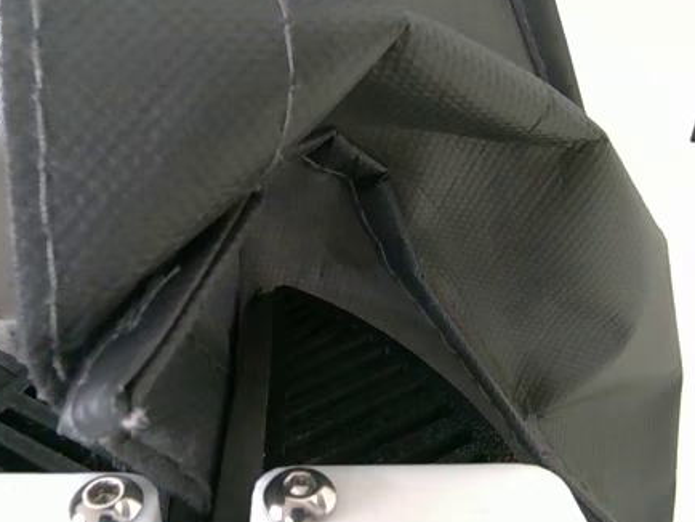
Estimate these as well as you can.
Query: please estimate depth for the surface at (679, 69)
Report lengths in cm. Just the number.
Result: 43.6
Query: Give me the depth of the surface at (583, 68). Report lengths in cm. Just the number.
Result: 46.4
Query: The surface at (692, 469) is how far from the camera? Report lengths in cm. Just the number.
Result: 36.2
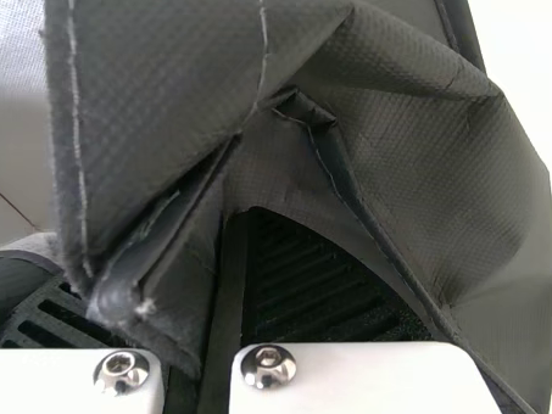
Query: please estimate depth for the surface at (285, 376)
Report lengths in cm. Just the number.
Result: 6.8
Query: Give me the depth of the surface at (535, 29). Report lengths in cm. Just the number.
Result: 42.0
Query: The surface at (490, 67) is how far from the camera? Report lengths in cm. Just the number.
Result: 47.1
